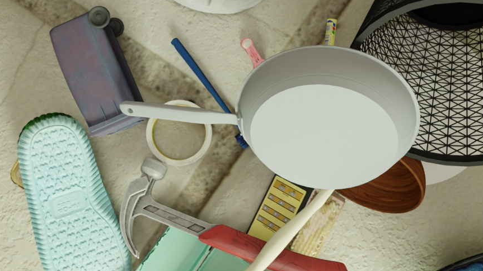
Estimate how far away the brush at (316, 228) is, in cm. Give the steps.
Edge pixels: (342, 196), (301, 253)
Physical span across the view ≈ 9.7 cm
Span in pixels = √((342 − 301)² + (253 − 196)²) = 70 px
Focal length ≈ 510 px
Distance from the camera = focal length × physical span / span in pixels = 510 × 9.7 / 70 = 70.7 cm
